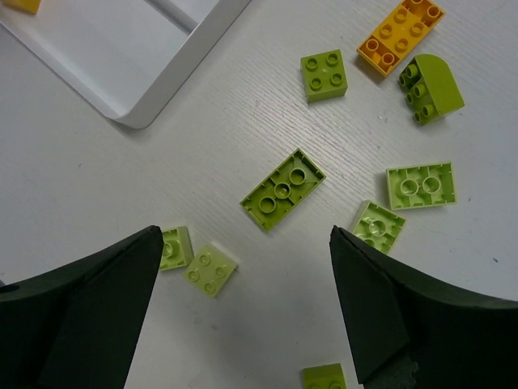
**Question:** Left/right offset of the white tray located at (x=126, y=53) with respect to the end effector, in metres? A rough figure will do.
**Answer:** left: 0.12

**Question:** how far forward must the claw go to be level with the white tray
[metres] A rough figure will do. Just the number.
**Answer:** 0.20

